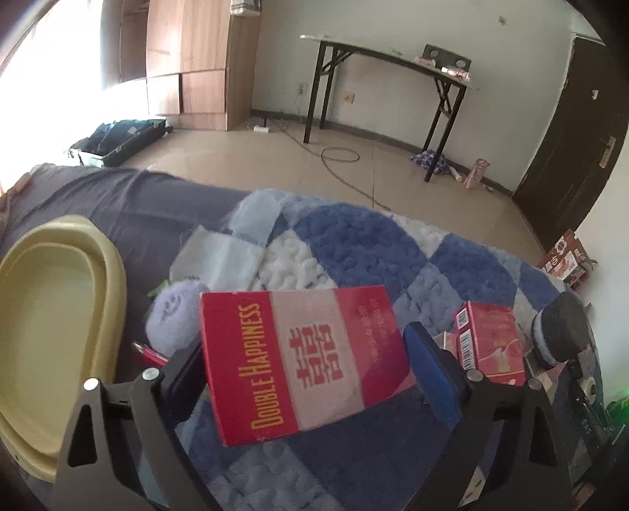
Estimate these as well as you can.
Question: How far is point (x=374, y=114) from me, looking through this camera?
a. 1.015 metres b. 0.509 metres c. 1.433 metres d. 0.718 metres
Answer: c

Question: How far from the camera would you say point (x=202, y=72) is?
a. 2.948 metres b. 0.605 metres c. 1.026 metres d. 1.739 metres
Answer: c

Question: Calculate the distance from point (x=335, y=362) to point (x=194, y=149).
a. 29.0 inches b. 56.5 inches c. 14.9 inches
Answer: b

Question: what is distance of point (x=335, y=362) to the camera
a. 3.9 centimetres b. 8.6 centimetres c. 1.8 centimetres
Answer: b

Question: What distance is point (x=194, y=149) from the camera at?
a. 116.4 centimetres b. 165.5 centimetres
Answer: a

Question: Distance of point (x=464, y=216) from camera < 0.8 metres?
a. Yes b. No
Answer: b

